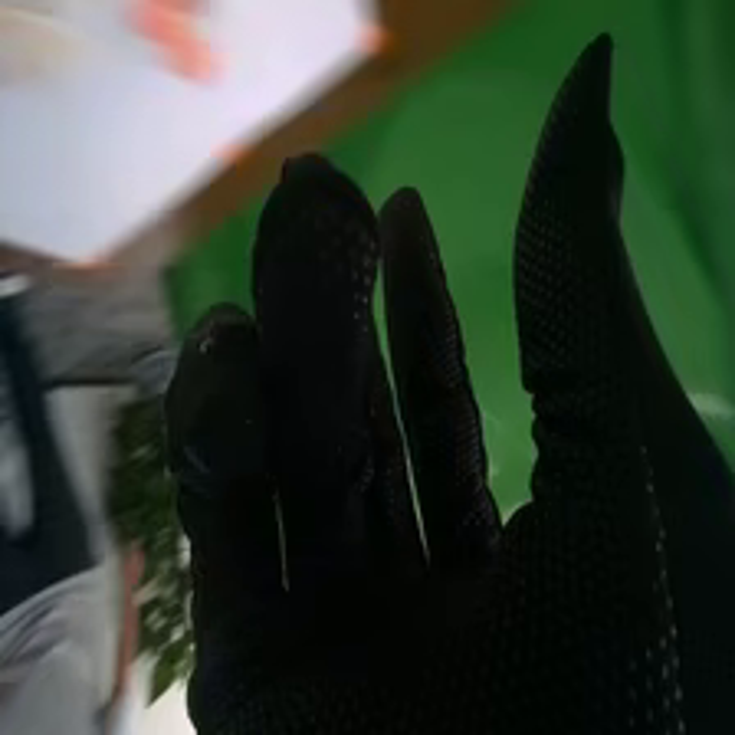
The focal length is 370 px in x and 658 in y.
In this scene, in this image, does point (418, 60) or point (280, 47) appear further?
point (418, 60)

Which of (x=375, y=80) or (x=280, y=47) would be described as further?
(x=375, y=80)

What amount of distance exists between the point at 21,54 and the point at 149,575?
305.0 centimetres

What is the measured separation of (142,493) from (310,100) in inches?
118.15

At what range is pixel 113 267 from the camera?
37.8 cm

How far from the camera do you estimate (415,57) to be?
1.160 feet

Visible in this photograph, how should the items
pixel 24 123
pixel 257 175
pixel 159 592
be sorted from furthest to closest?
1. pixel 159 592
2. pixel 257 175
3. pixel 24 123

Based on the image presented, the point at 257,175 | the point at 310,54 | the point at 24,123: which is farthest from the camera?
the point at 257,175

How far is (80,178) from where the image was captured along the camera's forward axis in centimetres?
27.9

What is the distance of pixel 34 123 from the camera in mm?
232

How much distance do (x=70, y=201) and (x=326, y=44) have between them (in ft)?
0.704

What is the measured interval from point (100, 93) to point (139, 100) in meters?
0.023

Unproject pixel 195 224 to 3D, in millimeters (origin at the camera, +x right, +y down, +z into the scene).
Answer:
(-186, -83, 390)

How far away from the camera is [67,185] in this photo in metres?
0.278

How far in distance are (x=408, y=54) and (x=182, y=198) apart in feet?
0.743

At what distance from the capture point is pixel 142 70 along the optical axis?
240 millimetres

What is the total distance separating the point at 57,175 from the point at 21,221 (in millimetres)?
46

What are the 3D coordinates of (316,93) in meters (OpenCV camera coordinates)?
(-0.048, -0.135, 0.328)

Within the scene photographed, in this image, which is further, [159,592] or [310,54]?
[159,592]

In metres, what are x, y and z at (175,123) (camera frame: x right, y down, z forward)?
(-0.150, -0.104, 0.282)

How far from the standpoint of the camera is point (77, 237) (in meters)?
0.322

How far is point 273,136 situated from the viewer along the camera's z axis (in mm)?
343

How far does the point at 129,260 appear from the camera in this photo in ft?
1.252
